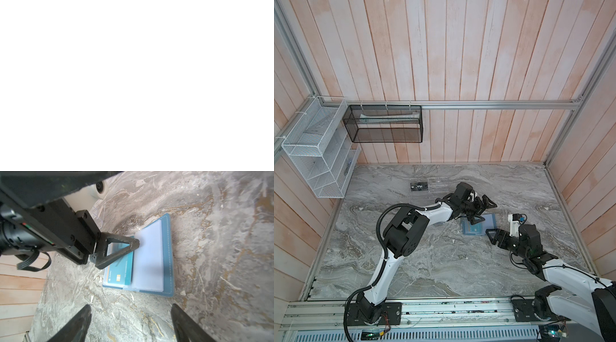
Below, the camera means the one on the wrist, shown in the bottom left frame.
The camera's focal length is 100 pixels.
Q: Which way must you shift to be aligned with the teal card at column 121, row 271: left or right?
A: That's left.
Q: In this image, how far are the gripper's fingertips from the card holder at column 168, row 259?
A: I estimate 73 mm.
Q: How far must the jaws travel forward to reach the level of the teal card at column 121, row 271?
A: Roughly 80 mm ahead of the tips.
